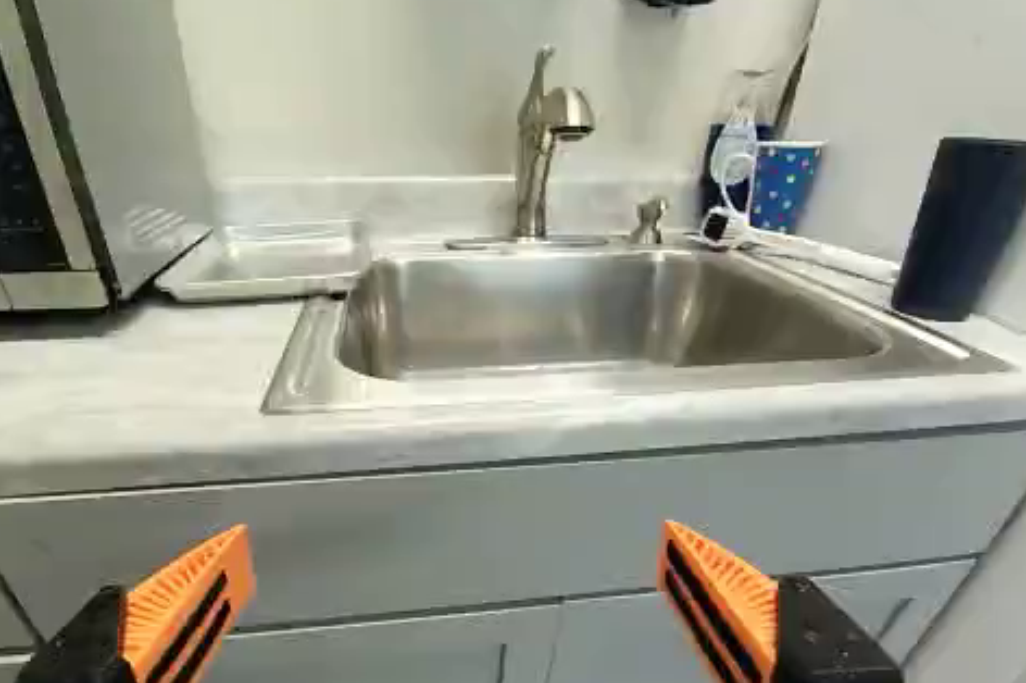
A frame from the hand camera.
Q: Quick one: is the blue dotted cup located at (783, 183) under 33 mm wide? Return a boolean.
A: false
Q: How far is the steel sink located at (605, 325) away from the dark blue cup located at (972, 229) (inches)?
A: They're about 17.0 in apart.
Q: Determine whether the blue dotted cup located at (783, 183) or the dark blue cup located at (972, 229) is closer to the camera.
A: the dark blue cup
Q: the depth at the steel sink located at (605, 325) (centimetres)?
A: The camera is 83.3 cm from the steel sink located at (605, 325).
